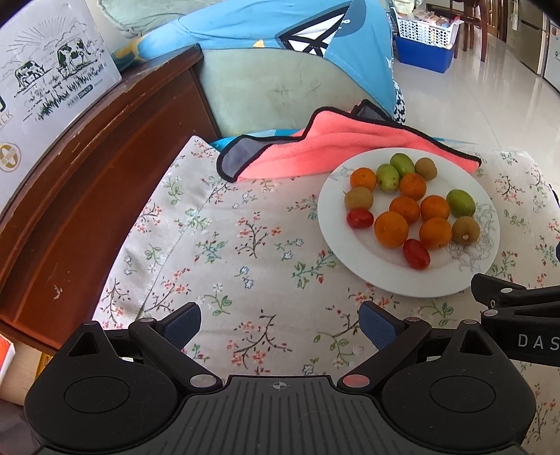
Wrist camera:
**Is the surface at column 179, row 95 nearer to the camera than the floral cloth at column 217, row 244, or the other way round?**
The floral cloth at column 217, row 244.

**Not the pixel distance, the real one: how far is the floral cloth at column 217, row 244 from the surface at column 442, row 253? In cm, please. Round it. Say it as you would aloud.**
Twenty-four centimetres.

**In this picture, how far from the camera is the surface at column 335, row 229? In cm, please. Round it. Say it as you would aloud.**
Twenty-five centimetres.

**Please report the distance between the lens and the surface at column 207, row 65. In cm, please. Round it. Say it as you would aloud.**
Thirty-five centimetres.

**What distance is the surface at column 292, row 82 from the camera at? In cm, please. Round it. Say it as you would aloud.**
Thirty-five centimetres.

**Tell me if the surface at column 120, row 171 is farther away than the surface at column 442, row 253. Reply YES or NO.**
YES.

